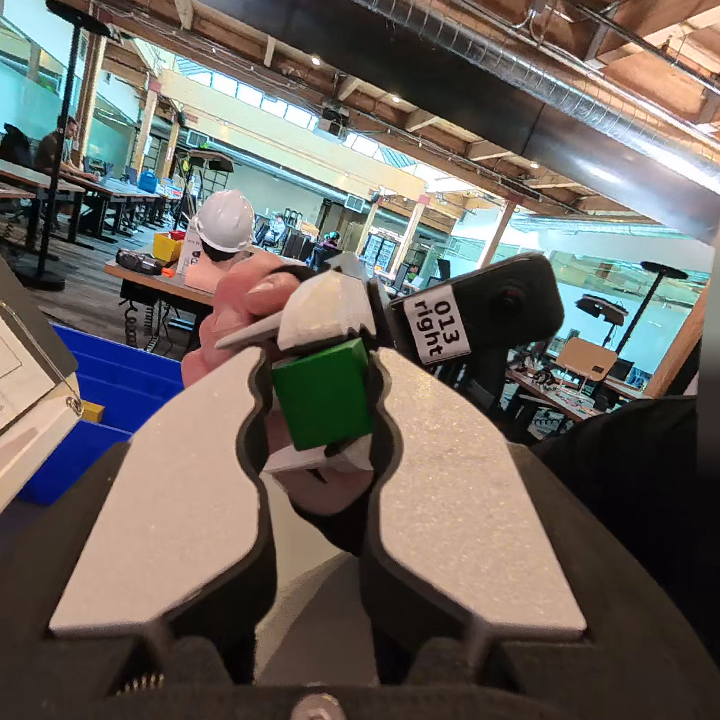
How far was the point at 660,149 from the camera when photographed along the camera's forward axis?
170.11 inches

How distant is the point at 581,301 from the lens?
147.89 inches

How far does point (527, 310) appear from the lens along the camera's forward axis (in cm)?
25.2

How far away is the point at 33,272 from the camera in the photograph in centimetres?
369.6

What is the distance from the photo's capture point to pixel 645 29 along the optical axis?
366.3 cm

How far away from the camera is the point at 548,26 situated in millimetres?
4122

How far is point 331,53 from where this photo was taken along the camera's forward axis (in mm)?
4049

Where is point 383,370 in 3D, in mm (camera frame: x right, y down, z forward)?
(5, 4, 116)

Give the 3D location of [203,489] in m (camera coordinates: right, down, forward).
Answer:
(-0.027, 0.023, 0.078)

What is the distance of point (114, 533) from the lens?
69 mm

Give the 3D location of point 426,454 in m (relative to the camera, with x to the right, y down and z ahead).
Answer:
(0.012, 0.019, 0.090)

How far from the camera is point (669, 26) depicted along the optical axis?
345.0 centimetres
